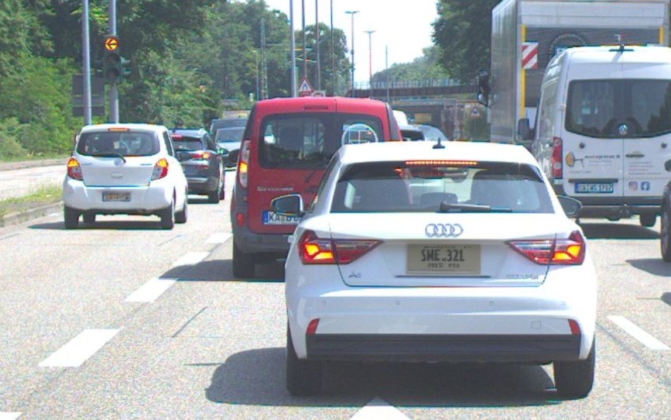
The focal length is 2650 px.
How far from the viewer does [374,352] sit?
14047mm

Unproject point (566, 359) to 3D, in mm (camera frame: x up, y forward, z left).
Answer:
(-793, 14136, -1231)

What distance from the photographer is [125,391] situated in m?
14.7

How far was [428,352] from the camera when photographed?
14.0 metres

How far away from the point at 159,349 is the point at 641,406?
4.42 m

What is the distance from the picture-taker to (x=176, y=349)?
1767cm

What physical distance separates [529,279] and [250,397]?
1.73 meters

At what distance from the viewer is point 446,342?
46.0 ft

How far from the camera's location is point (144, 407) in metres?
14.1

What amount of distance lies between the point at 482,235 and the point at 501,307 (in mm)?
386

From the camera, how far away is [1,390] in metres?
14.9

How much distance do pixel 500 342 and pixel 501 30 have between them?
30.7 m

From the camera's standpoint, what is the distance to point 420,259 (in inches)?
557

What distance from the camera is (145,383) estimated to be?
15327mm

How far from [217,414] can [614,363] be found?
3838mm

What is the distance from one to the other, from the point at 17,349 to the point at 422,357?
437 cm

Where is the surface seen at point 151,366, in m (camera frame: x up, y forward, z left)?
(-0.96, 16.46, 1.14)

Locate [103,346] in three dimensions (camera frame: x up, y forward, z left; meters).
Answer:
(-0.91, 17.72, 1.55)
